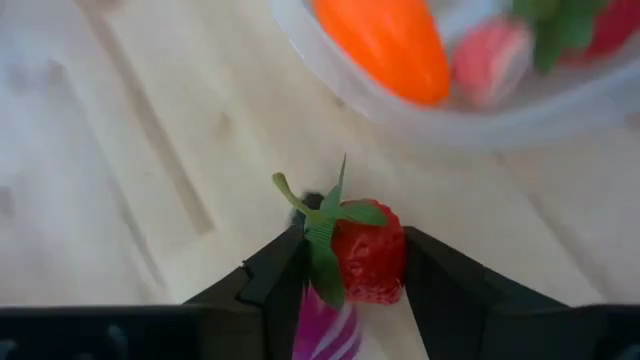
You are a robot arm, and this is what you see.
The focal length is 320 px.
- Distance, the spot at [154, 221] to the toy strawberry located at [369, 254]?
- Just about 13.8 cm.
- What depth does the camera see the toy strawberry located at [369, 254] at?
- Maybe 9.8 cm.
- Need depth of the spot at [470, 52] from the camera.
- 11.5 cm from the camera.
